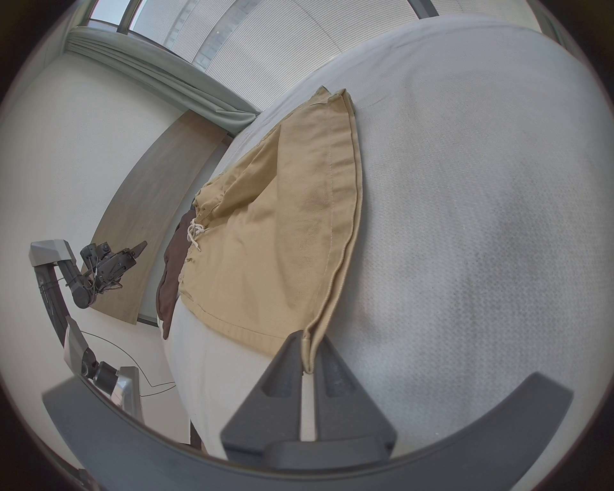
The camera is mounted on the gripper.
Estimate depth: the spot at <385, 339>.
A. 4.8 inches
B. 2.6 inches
B
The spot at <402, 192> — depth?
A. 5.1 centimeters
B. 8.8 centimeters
B
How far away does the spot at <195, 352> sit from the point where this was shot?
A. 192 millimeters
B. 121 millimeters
A
